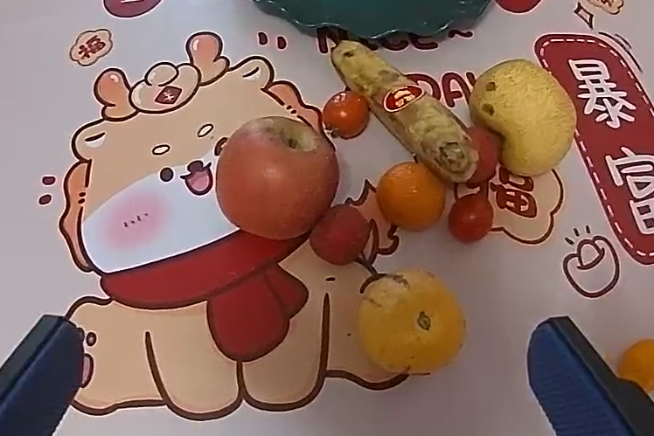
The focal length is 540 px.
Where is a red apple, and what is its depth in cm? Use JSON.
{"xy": [277, 175], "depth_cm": 27.5}
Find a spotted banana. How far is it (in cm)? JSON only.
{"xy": [408, 114], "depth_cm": 31.2}
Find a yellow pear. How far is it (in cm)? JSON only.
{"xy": [526, 116], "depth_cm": 29.1}
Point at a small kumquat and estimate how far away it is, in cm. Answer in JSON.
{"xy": [646, 363], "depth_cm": 24.6}
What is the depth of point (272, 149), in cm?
27.9
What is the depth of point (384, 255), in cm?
30.7
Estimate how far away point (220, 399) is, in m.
0.262
